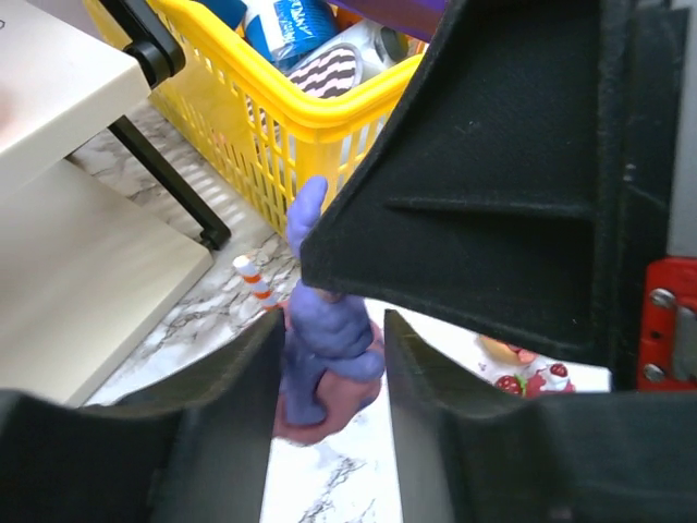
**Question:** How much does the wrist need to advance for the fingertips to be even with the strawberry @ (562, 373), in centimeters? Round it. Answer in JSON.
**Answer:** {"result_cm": 8}

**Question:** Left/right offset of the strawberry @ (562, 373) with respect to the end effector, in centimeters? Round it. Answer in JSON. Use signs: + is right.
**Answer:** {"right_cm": 18}

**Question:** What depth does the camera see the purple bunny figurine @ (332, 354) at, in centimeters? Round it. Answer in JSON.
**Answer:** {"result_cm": 15}

